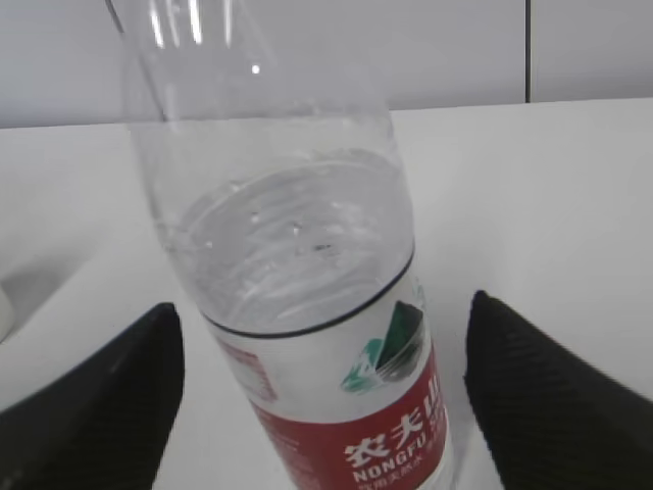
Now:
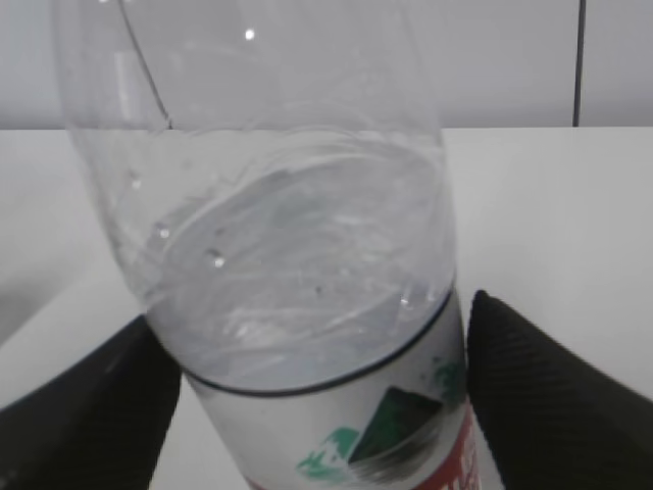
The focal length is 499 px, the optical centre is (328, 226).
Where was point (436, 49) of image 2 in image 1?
[406, 39]
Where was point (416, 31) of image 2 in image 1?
[388, 23]
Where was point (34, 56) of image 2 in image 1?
[31, 57]
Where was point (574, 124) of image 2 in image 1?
[527, 100]
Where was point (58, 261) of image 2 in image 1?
[79, 242]
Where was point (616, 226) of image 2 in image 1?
[560, 183]
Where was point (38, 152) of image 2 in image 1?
[39, 148]
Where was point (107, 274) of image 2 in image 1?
[126, 249]
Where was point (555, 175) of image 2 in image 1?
[511, 144]
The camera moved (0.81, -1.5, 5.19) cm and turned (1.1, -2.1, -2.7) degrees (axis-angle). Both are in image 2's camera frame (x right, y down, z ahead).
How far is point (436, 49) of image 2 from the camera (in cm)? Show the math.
Match in image 1: (406, 39)
Lens distortion: small
With the camera's turn undone = (406, 39) rotated by (-1.1, 2.1, 2.7) degrees = (433, 53)
Disparity in y = 53 - 49 = 4 px, too small to triangulate
Estimated depth: about 39.9 cm
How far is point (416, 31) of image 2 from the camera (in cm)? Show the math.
Match in image 1: (388, 23)
Lens distortion: small
With the camera's turn undone = (388, 23) rotated by (-1.1, 2.1, 2.7) degrees = (415, 36)
Disparity in y = 36 - 31 = 5 px, too small to triangulate
Estimated depth: about 39.6 cm
